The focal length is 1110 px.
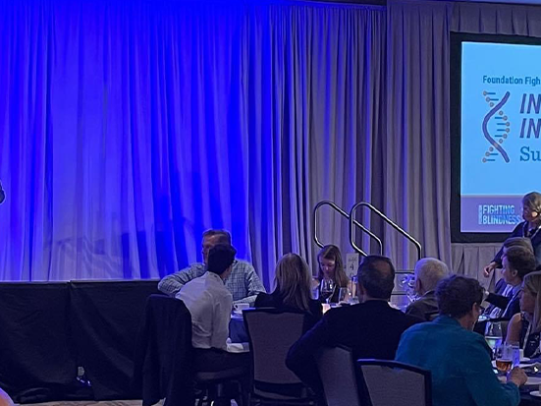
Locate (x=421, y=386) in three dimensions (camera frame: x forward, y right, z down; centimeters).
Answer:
(407, 55, 67)

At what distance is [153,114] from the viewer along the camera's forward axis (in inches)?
419

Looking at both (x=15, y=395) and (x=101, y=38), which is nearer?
(x=15, y=395)

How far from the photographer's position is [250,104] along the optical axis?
10931 millimetres

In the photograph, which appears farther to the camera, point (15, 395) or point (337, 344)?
point (15, 395)

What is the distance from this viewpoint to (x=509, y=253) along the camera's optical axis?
6379 mm

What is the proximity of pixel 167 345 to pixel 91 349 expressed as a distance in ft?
5.80

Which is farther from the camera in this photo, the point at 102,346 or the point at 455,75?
the point at 455,75

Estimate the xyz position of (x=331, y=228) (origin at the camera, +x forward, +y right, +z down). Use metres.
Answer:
(11.07, 0.60, 0.25)

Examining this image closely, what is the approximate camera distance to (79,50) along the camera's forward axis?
10.4m

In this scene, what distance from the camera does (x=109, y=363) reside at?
816 centimetres

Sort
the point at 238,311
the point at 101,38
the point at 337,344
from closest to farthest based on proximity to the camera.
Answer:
1. the point at 337,344
2. the point at 238,311
3. the point at 101,38

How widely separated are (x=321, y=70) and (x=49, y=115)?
2.71 meters

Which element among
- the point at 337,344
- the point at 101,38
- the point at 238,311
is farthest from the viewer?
the point at 101,38

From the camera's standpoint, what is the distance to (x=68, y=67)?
1040cm

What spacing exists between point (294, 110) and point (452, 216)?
201cm

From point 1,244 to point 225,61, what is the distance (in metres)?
2.79

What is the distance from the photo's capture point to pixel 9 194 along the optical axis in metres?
10.2

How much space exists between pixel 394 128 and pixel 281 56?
1.36m

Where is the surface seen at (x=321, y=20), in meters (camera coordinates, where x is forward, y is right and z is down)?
(11.09, 0.50, -1.81)

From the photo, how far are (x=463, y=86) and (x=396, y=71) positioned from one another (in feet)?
2.56

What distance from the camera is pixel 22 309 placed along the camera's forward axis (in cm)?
797

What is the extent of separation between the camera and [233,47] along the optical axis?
10.9 m
